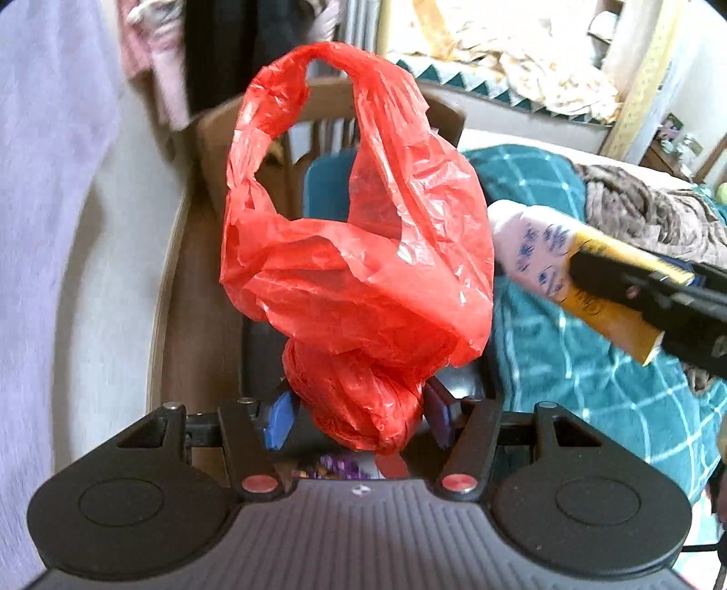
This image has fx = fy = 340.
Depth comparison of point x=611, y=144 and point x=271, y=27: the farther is point x=611, y=144.
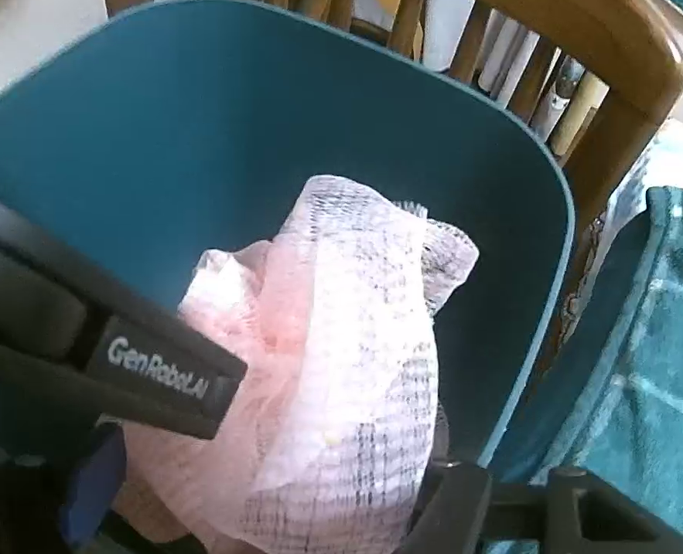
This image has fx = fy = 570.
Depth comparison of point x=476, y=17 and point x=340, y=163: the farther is point x=476, y=17.
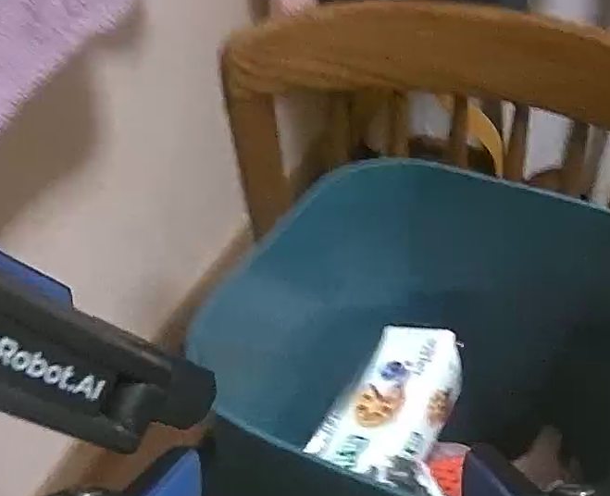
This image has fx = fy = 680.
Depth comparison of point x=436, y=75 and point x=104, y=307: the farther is point x=104, y=307.
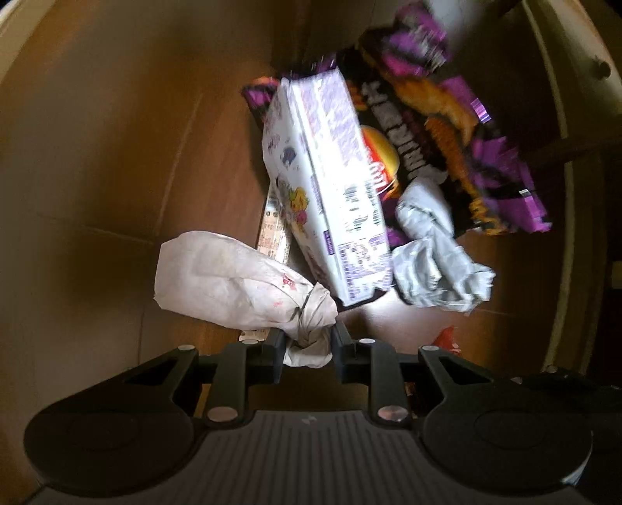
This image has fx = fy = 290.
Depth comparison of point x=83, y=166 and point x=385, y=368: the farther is point x=83, y=166.
